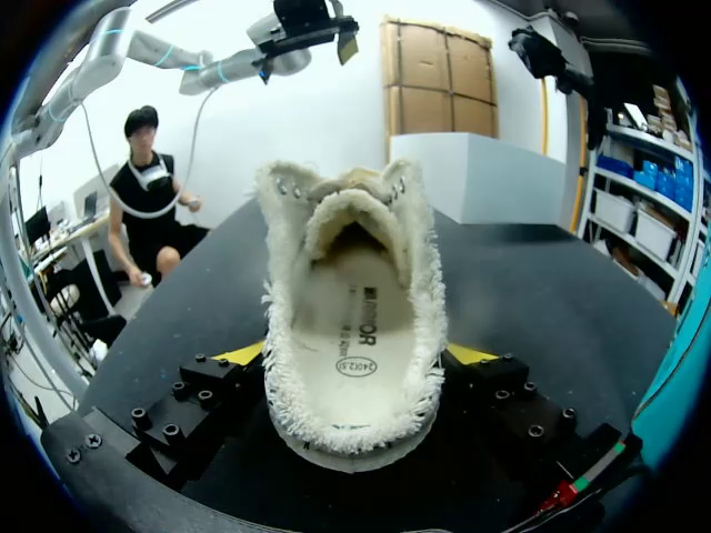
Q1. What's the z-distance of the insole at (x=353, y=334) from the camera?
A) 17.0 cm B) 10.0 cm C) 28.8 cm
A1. B

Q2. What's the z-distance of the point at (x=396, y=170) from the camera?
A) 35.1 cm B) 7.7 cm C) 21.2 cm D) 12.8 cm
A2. D

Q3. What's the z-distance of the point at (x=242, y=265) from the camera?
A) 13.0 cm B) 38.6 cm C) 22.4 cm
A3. C

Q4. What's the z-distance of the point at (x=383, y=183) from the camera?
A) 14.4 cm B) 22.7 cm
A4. A

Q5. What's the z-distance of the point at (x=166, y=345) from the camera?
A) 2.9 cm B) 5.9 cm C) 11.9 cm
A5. C

